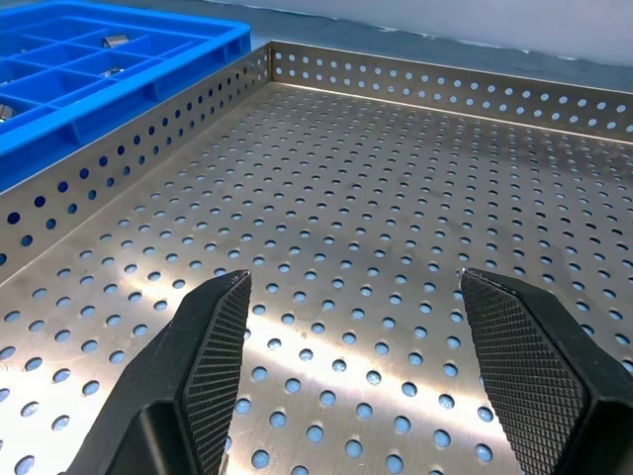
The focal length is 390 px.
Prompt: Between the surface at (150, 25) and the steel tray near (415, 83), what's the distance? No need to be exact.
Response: roughly 296 mm

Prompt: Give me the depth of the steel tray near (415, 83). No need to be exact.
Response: roughly 406 mm

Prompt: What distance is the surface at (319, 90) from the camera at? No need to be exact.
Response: roughly 440 mm

